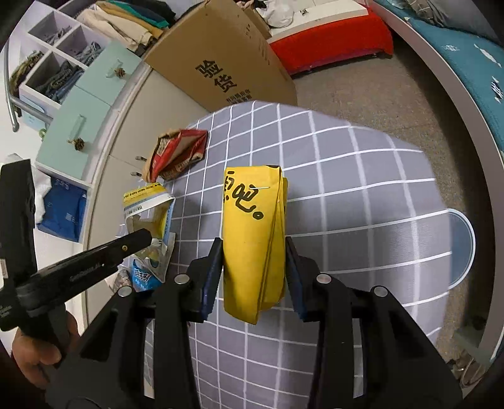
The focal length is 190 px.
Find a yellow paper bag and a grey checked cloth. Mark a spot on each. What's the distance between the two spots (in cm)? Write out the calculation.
Yellow paper bag: pixel (254, 191), depth ≈ 11.9 cm
Grey checked cloth: pixel (366, 210), depth ≈ 13.8 cm
Gap across the image ≈ 9.2 cm
Depth gap = 13.8 − 11.9 = 1.9 cm
Distance = √(gap across the image² + depth gap²) = √(9.2² + 1.9²) = 9.4 cm
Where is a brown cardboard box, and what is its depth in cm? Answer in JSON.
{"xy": [214, 54], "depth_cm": 69.0}
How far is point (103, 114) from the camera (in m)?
0.620
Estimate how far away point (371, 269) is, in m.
0.121
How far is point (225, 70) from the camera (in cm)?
78.2
